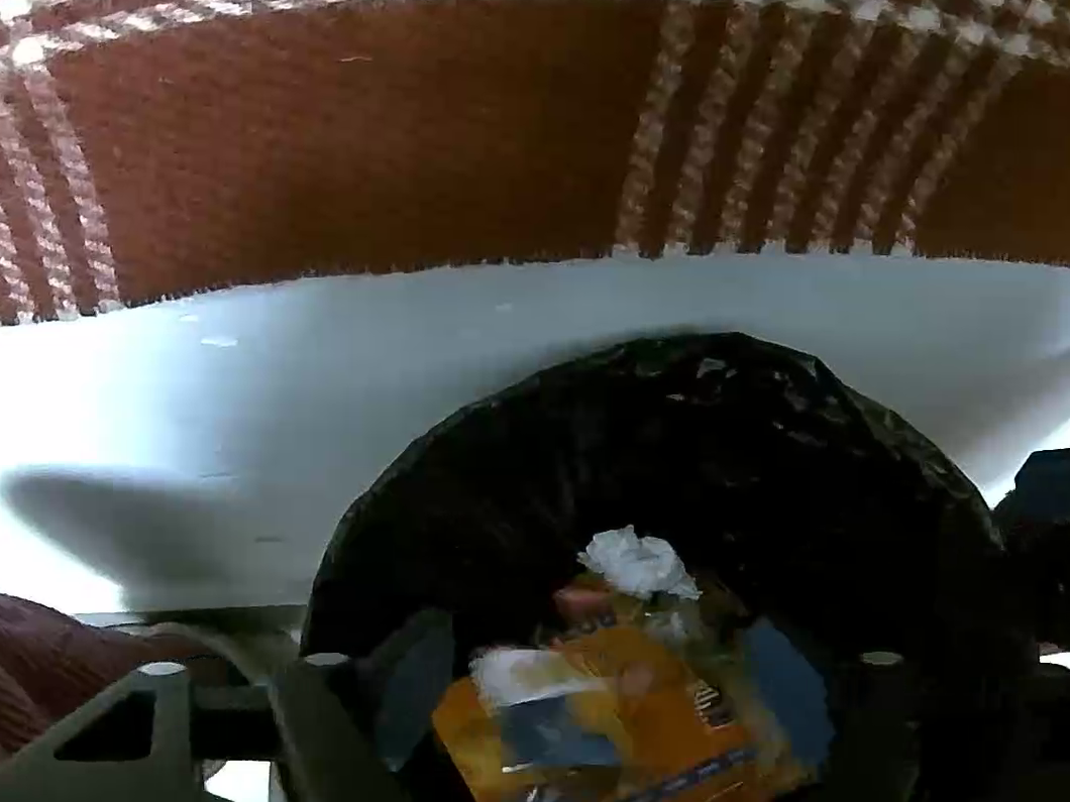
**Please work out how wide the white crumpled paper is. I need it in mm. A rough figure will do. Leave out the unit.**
31

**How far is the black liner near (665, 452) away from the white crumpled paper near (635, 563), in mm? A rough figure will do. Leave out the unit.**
61

